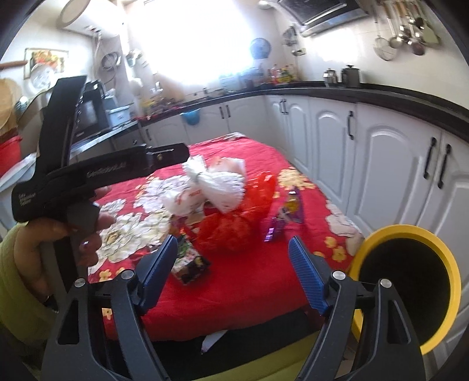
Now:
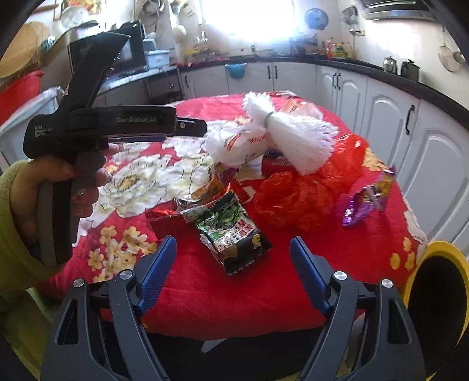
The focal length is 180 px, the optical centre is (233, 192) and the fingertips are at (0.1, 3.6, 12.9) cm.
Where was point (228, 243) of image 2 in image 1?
[182, 266]
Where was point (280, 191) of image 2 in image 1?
[210, 227]
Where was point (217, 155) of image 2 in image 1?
[172, 209]
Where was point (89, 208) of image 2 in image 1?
[94, 255]
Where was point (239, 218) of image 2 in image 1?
[188, 249]
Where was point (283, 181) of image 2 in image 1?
[210, 221]
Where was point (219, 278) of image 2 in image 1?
[181, 289]
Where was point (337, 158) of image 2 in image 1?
[252, 194]
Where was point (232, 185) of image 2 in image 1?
[184, 229]
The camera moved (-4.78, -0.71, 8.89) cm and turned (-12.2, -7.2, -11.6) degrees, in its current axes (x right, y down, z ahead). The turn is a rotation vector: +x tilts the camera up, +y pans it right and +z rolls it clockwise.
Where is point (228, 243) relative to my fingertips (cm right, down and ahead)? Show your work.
In image 1: (182, 266)
Lens distortion: too large to triangulate
Estimated depth ≈ 14.7 cm
Right of the camera = (x − centre x) × depth ÷ focal length = (228 − 233) × 14.7 ÷ 180 = -0.4 cm
Down from the camera = (y − centre y) × depth ÷ focal length = (243 − 192) × 14.7 ÷ 180 = 4.2 cm
From the fingertips = (right, down, depth) − fingertips = (-0.4, 4.2, 14.7) − (0.1, 3.6, 12.9) = (-0.5, 0.6, 1.8) cm
Between the fingers? no
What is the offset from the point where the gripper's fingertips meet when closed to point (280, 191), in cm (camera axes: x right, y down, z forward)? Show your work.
In image 1: (210, 227)
Lens distortion: small
With the camera's turn undone = (210, 227) rotated by (12.2, 7.2, 11.6) degrees = (230, 185)
Disparity in x = 230 − 280 = -50 px
Pixels from centre = 230 − 233 = -3 px
Depth = (focal length × move right − pixels from centre × move ahead) ÷ disparity = (180 × (-4.78) − (-3) × 8.89) ÷ (-50) = (-860.4 − (-26.67)) ÷ (-50) = -833.73 ÷ (-50) = 16.7 cm
Right of the camera = (x − centre x) × depth ÷ focal length = (280 − 233) × 16.7 ÷ 180 = 4.4 cm
Down from the camera = (y − centre y) × depth ÷ focal length = (191 − 192) × 16.7 ÷ 180 = -0.1 cm
From the fingertips = (right, down, depth) − fingertips = (4.4, -0.1, 16.7) − (0.1, 3.6, 12.9) = (4.3, -3.7, 3.8) cm
Between the fingers? no
